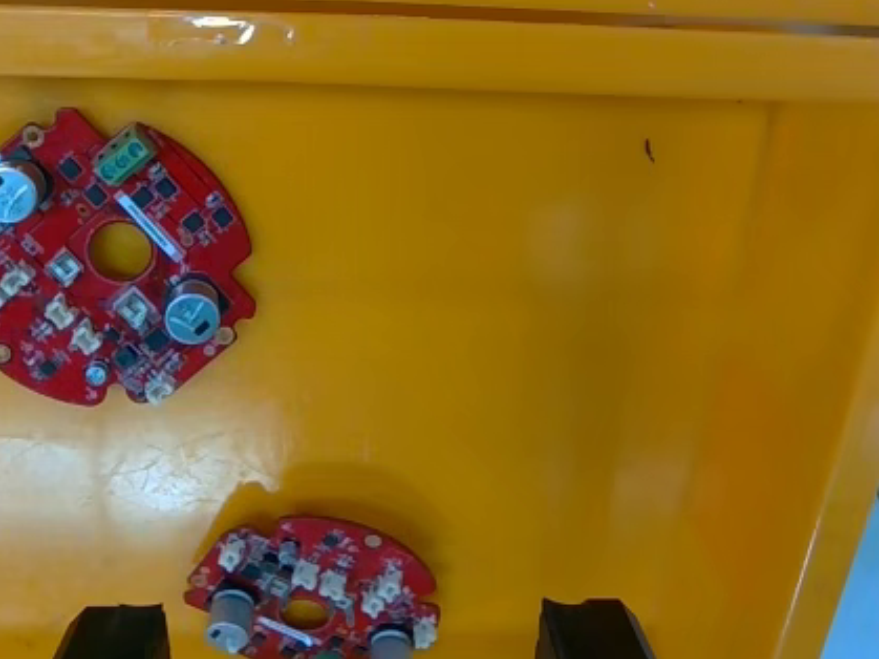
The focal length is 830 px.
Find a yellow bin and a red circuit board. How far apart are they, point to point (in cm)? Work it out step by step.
Yellow bin: pixel (536, 221), depth: about 26.6 cm
Red circuit board: pixel (191, 210), depth: about 25.6 cm
Offset in the image plane: about 10.9 cm
Depth offset = 26.6 - 25.6 = 1.0 cm
Total distance = sqrt(offset in the image plane^2 + depth offset^2) = sqrt(10.9^2 + 1.0^2) = 10.9 cm
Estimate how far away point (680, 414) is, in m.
0.296
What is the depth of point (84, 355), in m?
0.263
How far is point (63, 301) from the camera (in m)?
0.255
